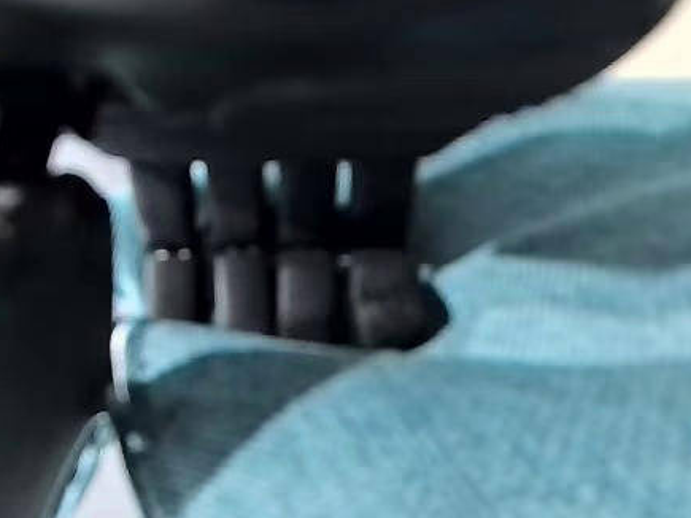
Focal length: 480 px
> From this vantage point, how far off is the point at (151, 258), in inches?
3.6 in
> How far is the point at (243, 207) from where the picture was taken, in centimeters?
9.1 cm
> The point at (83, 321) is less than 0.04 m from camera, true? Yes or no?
No
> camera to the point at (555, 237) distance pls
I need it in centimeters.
9.6 cm
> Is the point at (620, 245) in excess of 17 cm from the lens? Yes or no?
No
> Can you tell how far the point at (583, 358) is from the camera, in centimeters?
7.5 cm
